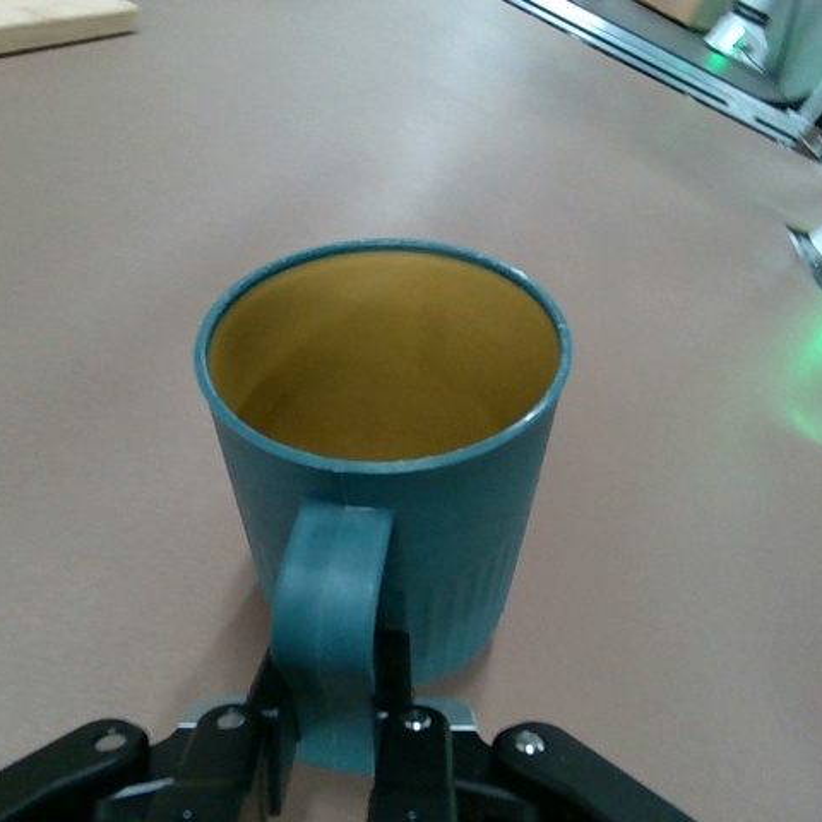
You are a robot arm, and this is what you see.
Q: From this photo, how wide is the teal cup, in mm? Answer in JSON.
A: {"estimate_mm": 68}
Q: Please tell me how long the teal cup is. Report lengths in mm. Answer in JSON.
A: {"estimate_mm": 116}
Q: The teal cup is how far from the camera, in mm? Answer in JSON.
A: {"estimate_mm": 185}
